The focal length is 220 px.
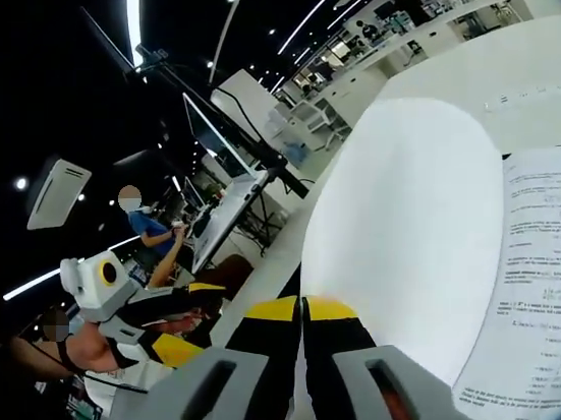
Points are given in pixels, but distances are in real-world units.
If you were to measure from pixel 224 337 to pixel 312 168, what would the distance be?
3043mm

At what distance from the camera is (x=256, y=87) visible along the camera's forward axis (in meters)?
4.331

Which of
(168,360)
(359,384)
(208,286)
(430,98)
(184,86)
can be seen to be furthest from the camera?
(184,86)

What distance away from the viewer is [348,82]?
6.963 ft

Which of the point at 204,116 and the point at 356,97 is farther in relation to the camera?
the point at 356,97

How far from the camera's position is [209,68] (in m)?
3.365

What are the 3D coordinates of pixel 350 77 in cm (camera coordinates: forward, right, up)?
(214.4, 82.2, 160.1)

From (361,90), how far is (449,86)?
6.820 ft

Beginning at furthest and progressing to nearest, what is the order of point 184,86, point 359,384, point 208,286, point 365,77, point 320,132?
1. point 320,132
2. point 365,77
3. point 184,86
4. point 208,286
5. point 359,384

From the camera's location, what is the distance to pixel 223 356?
5.5cm

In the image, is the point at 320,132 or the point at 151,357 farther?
the point at 320,132

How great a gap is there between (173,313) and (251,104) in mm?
4713

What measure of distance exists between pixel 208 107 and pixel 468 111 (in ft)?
2.009

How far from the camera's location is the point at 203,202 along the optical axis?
133.0 cm

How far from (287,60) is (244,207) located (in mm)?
5792

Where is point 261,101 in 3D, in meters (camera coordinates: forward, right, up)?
(4.307, -0.458, 2.391)

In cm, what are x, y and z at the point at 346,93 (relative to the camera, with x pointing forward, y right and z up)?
(220.8, 76.9, 139.8)

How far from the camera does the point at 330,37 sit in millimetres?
4152

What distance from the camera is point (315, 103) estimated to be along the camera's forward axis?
2851 millimetres

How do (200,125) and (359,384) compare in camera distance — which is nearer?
(359,384)

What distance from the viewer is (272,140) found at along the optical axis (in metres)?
4.279

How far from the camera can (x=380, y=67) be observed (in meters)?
2.103

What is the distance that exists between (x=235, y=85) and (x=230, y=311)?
4908 mm
